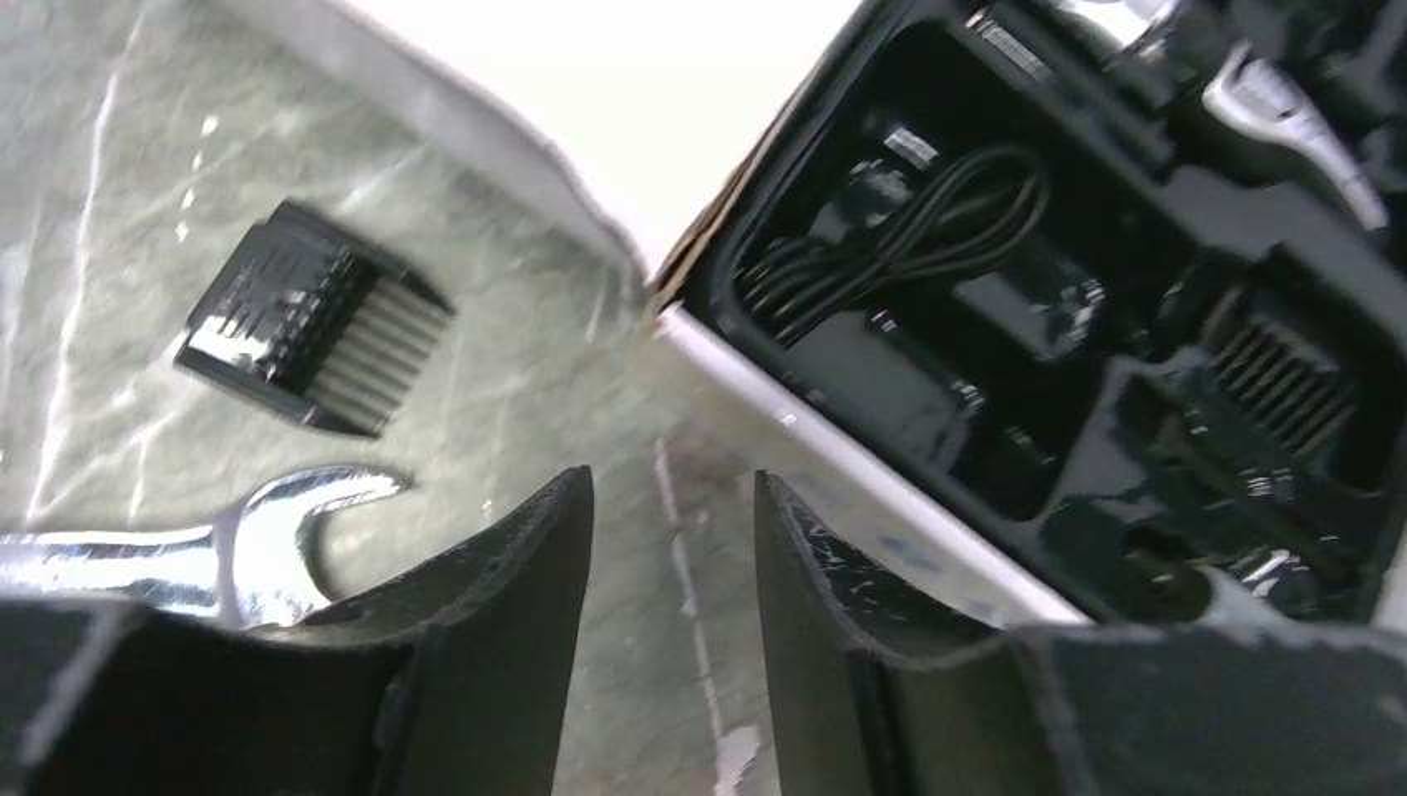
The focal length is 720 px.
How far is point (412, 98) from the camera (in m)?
0.199
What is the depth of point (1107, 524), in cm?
17.2
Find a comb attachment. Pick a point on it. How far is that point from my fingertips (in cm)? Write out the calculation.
Where the fingertips would meet: pixel (672, 486), depth ≈ 14.9 cm
Comb attachment: pixel (316, 315), depth ≈ 17.9 cm
Forward = object depth - fingertip depth = 17.9 - 14.9 = 3.0 cm
Right of the fingertips ≈ -9.1 cm
Down from the fingertips ≈ -3.9 cm
Distance = sqrt(forward^2 + right^2 + down^2) = sqrt(3.0^2 + (-9.1)^2 + (-3.9)^2) = 10.3 cm
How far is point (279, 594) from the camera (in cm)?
17.1
